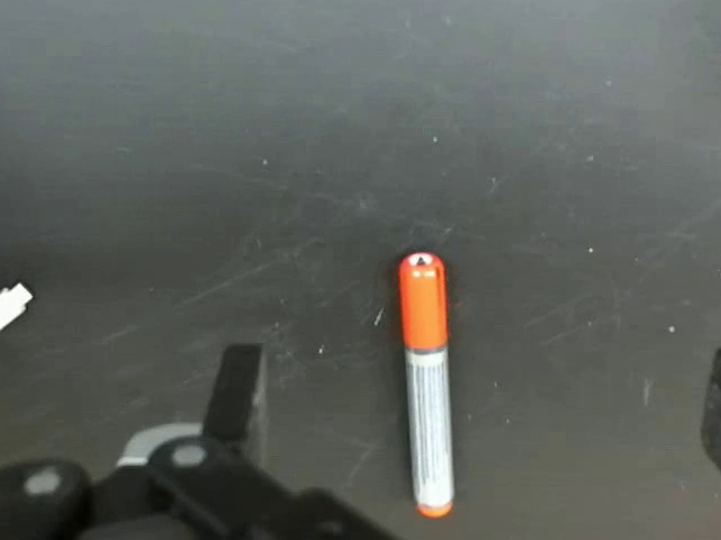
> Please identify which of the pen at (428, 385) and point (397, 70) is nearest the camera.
Point (397, 70)
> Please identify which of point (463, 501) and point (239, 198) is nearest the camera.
Point (239, 198)
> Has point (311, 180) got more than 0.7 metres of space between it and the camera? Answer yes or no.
No
